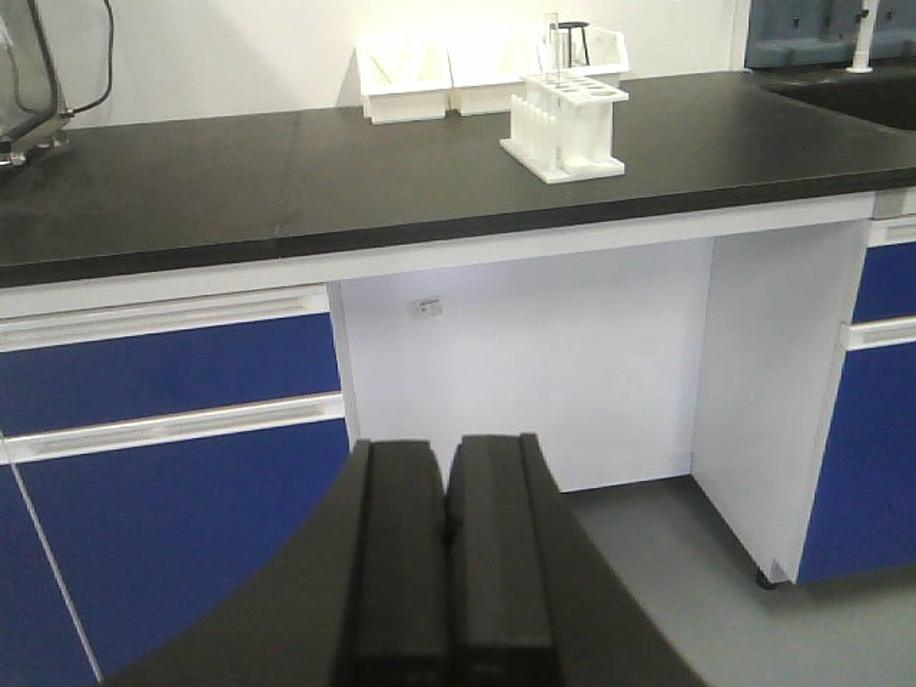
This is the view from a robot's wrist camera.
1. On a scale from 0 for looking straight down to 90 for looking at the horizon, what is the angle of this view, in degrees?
60
